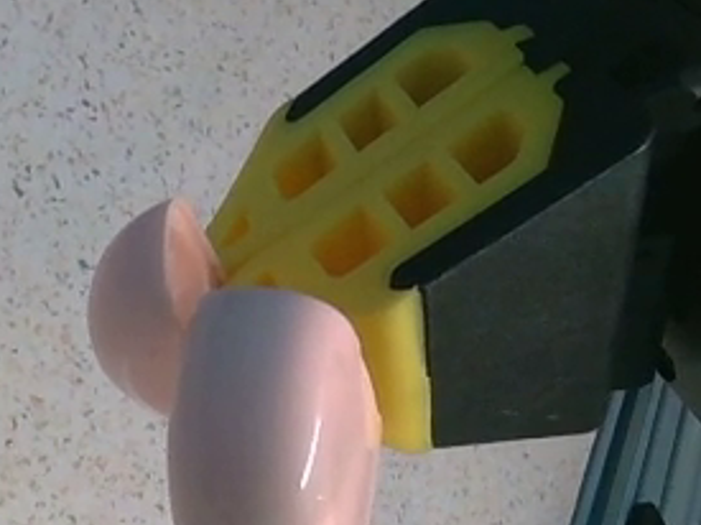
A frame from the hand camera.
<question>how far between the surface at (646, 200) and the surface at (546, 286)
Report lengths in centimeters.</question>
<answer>Approximately 1.9 cm.</answer>
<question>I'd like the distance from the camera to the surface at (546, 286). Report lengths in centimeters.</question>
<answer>The surface at (546, 286) sits about 14.0 cm away.</answer>
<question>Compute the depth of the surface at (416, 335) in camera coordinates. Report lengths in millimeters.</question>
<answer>About 137 mm.</answer>
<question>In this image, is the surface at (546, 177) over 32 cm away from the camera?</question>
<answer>No.</answer>
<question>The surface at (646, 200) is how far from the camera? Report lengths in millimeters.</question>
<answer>143 mm.</answer>
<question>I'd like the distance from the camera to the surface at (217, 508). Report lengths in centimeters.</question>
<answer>The depth is 10.8 cm.</answer>
